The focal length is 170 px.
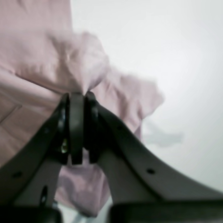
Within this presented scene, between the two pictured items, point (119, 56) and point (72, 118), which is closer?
point (72, 118)

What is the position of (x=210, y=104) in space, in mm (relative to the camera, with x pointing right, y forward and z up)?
(137, 266, 9)

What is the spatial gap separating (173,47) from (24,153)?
24.5cm

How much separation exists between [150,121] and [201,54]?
0.387ft

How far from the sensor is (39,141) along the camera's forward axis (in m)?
0.071

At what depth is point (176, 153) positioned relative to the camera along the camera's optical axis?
25.4cm

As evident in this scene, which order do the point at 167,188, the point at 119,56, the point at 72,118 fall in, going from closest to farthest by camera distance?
the point at 167,188, the point at 72,118, the point at 119,56

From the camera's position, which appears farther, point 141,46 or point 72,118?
point 141,46

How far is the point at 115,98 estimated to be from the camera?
0.700 ft

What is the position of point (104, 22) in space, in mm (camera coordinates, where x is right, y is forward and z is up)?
(-10, 227, 119)

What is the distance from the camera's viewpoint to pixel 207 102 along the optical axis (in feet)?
0.870

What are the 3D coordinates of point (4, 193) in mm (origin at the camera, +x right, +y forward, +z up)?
(-30, 44, -24)

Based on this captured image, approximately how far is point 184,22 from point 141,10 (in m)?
0.064

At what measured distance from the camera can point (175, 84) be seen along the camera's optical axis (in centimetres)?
25.2

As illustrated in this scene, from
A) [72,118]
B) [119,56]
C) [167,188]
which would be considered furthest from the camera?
[119,56]

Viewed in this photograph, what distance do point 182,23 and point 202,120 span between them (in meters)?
0.138

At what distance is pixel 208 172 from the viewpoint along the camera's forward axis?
26.7 centimetres

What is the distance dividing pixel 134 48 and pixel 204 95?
119 mm

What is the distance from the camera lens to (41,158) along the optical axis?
61 mm

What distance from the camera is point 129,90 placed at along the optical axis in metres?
0.220

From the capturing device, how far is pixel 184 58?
0.255m

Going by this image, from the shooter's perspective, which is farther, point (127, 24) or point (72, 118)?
point (127, 24)

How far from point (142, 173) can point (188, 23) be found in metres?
0.261
